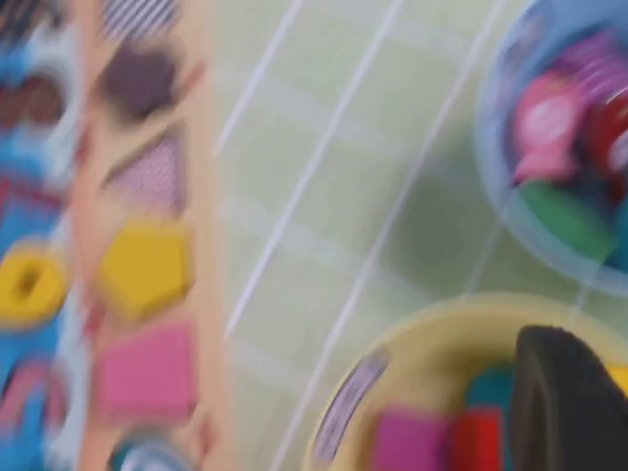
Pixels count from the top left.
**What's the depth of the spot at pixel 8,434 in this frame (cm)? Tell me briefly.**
32 centimetres.

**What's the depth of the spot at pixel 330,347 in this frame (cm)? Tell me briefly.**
31 centimetres.

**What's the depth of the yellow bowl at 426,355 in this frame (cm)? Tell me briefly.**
28 centimetres.

